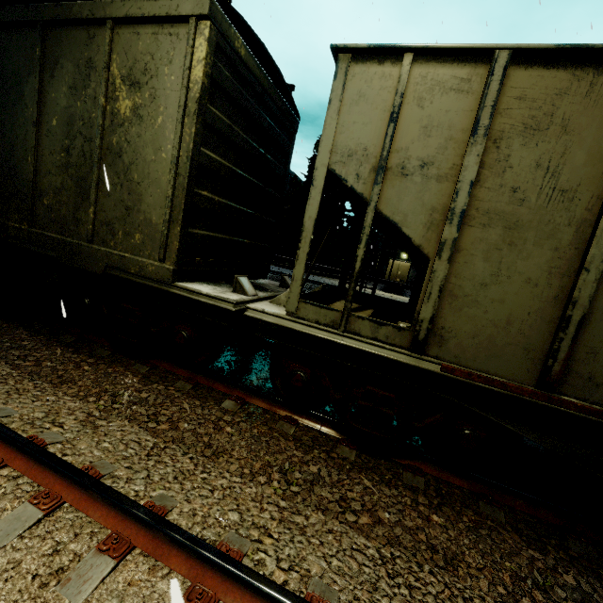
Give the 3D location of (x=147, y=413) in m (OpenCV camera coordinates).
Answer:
(-1.88, 1.36, 3.67)

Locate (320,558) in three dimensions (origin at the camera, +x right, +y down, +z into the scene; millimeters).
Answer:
(150, 1996, 2344)

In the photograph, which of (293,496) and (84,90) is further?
(84,90)

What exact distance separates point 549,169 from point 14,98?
7234 mm

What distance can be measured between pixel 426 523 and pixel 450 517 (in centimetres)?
30

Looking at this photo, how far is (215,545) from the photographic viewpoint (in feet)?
7.28

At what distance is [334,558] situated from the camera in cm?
238

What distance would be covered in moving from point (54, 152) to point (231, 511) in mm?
5447

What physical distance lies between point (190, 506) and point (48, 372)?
9.99ft

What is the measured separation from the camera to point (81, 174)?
14.4 feet

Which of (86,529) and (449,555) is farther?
(449,555)

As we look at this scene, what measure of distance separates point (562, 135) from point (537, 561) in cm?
379

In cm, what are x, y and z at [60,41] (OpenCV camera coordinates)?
(-342, -369, 428)

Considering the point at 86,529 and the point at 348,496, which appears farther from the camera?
the point at 348,496

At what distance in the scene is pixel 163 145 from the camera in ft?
12.7

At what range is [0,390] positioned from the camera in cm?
347

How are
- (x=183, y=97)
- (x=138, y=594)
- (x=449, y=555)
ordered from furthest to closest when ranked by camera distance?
(x=183, y=97), (x=449, y=555), (x=138, y=594)

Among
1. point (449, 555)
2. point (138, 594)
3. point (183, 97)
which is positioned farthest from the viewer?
point (183, 97)

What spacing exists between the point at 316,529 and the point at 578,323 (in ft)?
9.50

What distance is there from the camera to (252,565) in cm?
214

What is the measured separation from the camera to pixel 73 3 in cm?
406

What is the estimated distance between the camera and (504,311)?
2.86 meters

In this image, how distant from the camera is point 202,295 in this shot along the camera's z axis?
395 cm
